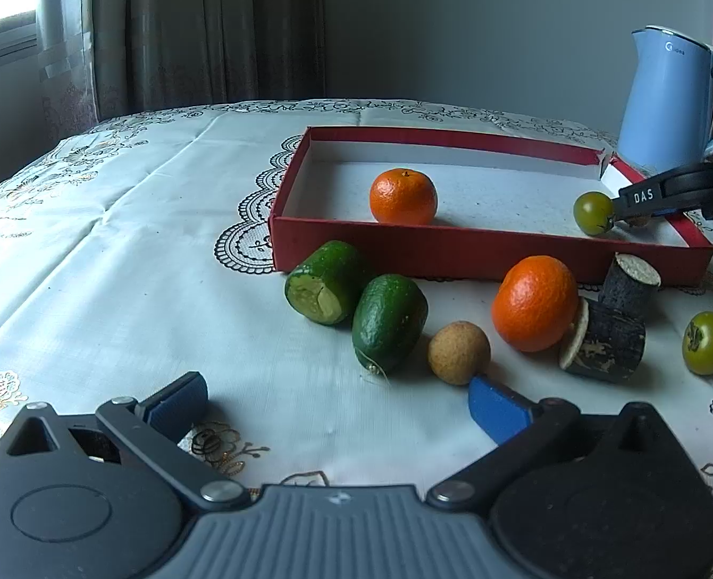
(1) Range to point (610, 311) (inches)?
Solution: 5.8 inches
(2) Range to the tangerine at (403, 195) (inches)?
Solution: 9.1 inches
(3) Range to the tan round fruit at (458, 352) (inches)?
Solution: 5.9 inches
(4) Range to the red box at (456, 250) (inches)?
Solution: 7.8 inches
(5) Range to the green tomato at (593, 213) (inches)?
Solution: 9.8 inches
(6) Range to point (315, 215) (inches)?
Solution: 10.5 inches
